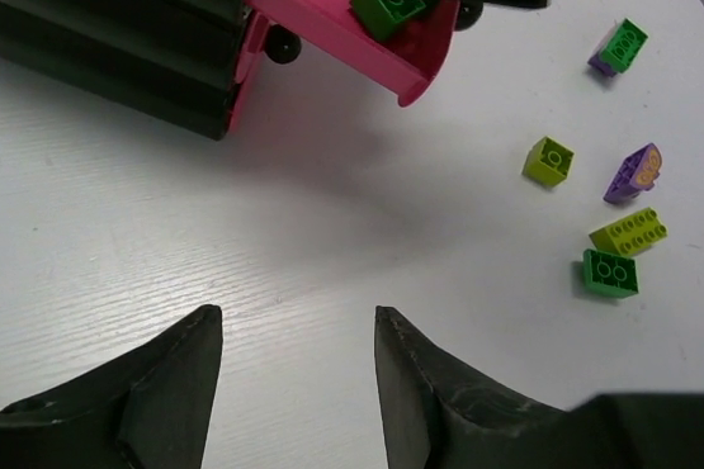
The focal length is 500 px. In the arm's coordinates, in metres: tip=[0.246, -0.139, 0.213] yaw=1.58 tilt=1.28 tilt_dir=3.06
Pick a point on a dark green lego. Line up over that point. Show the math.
Dark green lego: at (609, 274)
Where the gripper would land: (224, 396)
Gap right in the image ≈ 0.311 m
Gap up in the image ≈ 0.105 m
Image right, in the arm's axes = (cos(yaw), sin(yaw)) = (cos(1.58), sin(1.58)) = (-0.009, 1.000)
Image up, in the arm's axes = (-sin(yaw), cos(yaw)) = (-1.000, -0.009)
Move = gap right × image right + gap up × image up = 0.311 × (-0.009, 1.000) + 0.105 × (-1.000, -0.009) = (-0.108, 0.310) m
Goal = tip + move = (0.246, -0.139) + (-0.108, 0.310) = (0.138, 0.171) m
Distance to move = √((-0.108)² + 0.310²) = 0.328 m
Lined up before moving (within 0.02 m)? 0.328 ≥ 0.02, so no
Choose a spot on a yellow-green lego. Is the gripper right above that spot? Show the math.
Yellow-green lego: at (641, 230)
Where the gripper would land: (224, 396)
Gap right in the image ≈ 0.358 m
Gap up in the image ≈ 0.152 m
Image right, in the arm's axes = (cos(yaw), sin(yaw)) = (cos(1.58), sin(1.58)) = (-0.009, 1.000)
Image up, in the arm's axes = (-sin(yaw), cos(yaw)) = (-1.000, -0.009)
Move = gap right × image right + gap up × image up = 0.358 × (-0.009, 1.000) + 0.152 × (-1.000, -0.009) = (-0.155, 0.357) m
Goal = tip + move = (0.246, -0.139) + (-0.155, 0.357) = (0.091, 0.218) m
Distance to move = √((-0.155)² + 0.357²) = 0.389 m
Lined up (within 0.02 m)? 0.389 ≥ 0.02, so no
